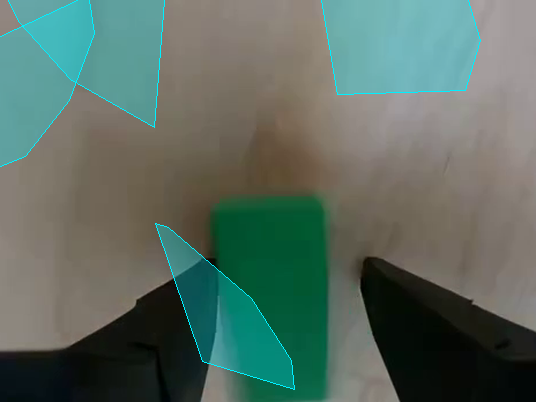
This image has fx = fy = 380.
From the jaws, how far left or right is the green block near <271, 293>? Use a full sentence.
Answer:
Measured left/right from the fingertips, the green block near <271, 293> sits 0.7 cm left.
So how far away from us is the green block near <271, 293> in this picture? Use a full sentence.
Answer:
Looking through the camera, the green block near <271, 293> is about 10.6 cm away.
